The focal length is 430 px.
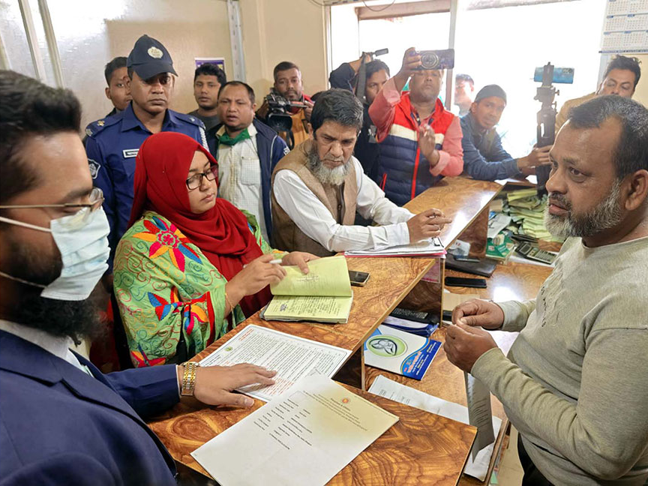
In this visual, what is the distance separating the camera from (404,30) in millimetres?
4456

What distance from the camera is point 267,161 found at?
2862mm

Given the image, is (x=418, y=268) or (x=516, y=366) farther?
(x=418, y=268)

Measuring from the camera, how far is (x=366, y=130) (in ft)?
9.78

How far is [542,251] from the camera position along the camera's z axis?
2710mm

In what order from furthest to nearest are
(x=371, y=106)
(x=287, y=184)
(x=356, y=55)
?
(x=356, y=55)
(x=371, y=106)
(x=287, y=184)

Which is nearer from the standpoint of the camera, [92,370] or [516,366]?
[92,370]

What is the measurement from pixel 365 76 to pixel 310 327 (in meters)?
2.94

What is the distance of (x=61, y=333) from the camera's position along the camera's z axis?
26.0 inches

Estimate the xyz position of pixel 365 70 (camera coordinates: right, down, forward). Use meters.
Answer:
(0.35, -1.46, 3.68)

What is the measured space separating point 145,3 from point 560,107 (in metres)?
3.69

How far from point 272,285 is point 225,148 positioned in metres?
1.66

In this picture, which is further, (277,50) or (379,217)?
(277,50)

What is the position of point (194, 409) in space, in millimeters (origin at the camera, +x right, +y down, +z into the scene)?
(-299, 385, 1013)

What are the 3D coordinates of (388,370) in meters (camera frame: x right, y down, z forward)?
(0.25, 0.50, 1.70)

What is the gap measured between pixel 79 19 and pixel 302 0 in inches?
90.2

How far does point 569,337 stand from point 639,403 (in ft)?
0.65

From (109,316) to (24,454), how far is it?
99cm

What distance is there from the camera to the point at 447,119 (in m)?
2.89

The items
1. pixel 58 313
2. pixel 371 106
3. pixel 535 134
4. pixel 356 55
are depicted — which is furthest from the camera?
pixel 356 55

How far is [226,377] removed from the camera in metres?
1.03

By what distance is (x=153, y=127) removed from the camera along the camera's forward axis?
2.54m

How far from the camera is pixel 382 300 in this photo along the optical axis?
1.45 m
